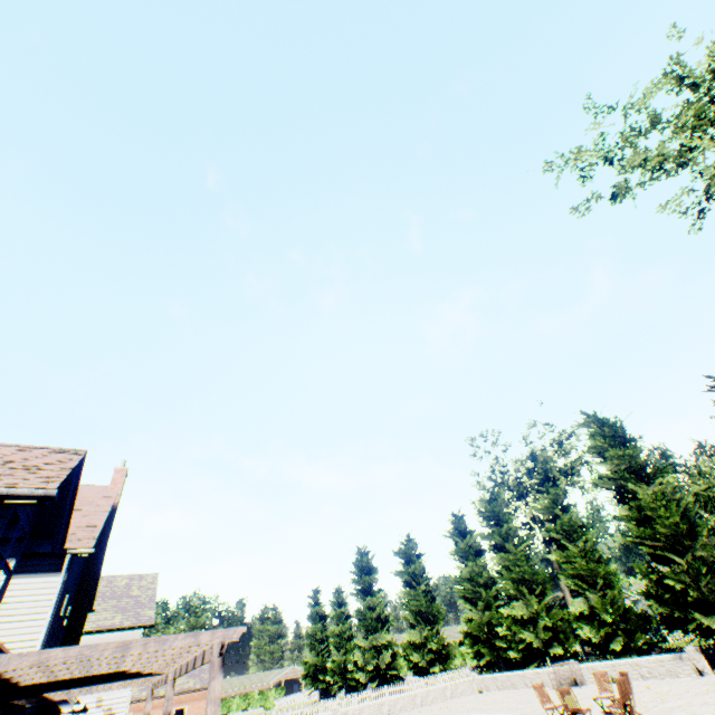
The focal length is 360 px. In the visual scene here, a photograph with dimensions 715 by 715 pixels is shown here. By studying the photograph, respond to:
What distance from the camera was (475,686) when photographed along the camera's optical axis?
2506cm

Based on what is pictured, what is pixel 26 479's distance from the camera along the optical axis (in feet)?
20.2

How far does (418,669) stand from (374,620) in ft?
32.0

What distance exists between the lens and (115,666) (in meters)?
5.60

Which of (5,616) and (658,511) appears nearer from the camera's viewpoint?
(5,616)

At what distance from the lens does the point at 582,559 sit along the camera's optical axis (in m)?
22.6

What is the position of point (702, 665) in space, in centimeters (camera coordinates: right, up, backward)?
(1518, -1355, -1574)

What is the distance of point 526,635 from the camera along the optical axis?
2341 cm

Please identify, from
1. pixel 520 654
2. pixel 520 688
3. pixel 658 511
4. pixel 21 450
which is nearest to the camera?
pixel 21 450

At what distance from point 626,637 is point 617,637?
57cm

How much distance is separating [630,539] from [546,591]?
8.27m

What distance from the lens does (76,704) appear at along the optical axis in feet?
33.5

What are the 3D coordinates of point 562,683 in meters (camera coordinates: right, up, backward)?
(11.71, -18.60, -20.42)

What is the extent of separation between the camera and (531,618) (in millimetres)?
25031

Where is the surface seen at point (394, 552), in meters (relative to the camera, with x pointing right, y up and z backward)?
(3.77, -19.65, -36.03)

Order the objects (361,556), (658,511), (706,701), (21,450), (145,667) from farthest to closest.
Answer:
(361,556) > (658,511) > (706,701) > (21,450) > (145,667)

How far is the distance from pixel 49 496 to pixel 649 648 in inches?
1171

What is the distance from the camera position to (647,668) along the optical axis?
17.3 metres

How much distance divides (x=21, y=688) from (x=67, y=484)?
3515mm

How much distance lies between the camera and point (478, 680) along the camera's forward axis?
25.0 m

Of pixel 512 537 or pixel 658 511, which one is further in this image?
pixel 512 537

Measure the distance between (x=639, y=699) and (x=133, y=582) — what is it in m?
34.1

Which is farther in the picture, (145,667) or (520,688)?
(520,688)
